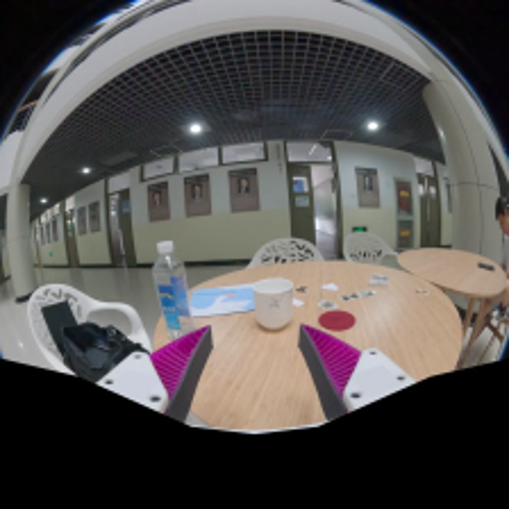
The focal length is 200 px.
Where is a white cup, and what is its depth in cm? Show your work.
Pixel: (276, 303)
Opposite edges: (255, 303), (291, 303)
Size in the image = 291 - 255 = 36 px
Physical size ≈ 7.6 cm
Depth = focal length * physical size / size in the image = 200 * 7.6 / 36 = 42.2 cm
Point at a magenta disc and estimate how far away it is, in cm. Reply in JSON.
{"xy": [337, 321], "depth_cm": 41.9}
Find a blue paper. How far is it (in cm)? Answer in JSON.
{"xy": [223, 298], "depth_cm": 61.0}
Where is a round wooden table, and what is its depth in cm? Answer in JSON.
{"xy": [262, 364], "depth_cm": 30.6}
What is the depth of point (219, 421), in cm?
18.4
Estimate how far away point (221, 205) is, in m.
4.106
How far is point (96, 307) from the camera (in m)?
0.764
